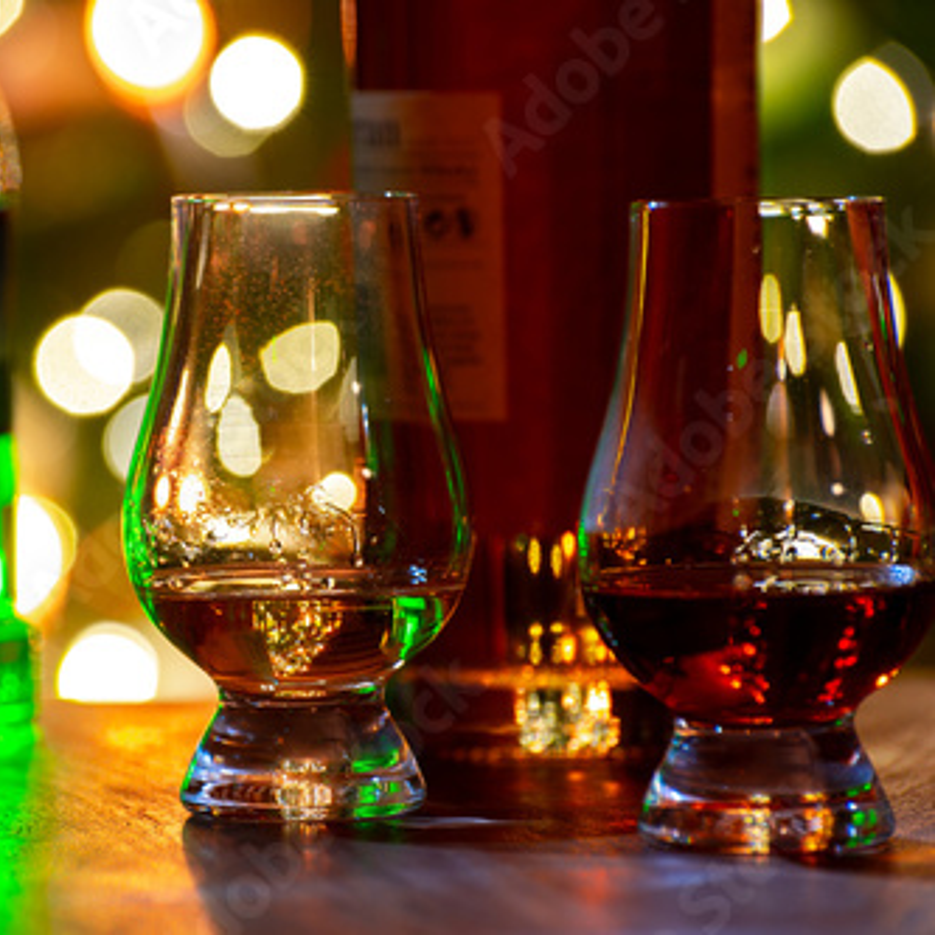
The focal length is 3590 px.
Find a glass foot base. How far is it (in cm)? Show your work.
Location: (767, 793)
Edge pixels: (650, 790), (885, 796)
Apparent size = sqrt((885 - 650)^2 + (796 - 790)^2) = 235 px
Actual size ≈ 4.2 cm
Distance from the camera = focal length * actual size / apparent size = 3590 * 4.2 / 235 = 64.2 cm
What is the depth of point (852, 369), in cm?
65.9
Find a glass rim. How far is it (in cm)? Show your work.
Location: (765, 203)
Edge pixels: (633, 206), (885, 203)
Apparent size = sqrt((885 - 633)^2 + (206 - 203)^2) = 252 px
Actual size ≈ 4.6 cm
Distance from the camera = focal length * actual size / apparent size = 3590 * 4.6 / 252 = 65.5 cm
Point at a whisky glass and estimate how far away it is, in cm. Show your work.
Location: (299, 498)
Edge pixels: (293, 195), (304, 818)
Apparent size = sqrt((304 - 293)^2 + (818 - 195)^2) = 623 px
Actual size ≈ 11.8 cm
Distance from the camera = focal length * actual size / apparent size = 3590 * 11.8 / 623 = 68.0 cm
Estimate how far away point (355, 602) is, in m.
0.673
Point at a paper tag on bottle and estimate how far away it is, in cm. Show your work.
Location: (450, 226)
Edge pixels: (416, 94), (495, 419)
Apparent size = sqrt((495 - 416)^2 + (419 - 94)^2) = 334 px
Actual size ≈ 7.1 cm
Distance from the camera = focal length * actual size / apparent size = 3590 * 7.1 / 334 = 76.3 cm
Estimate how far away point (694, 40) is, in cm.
76.3
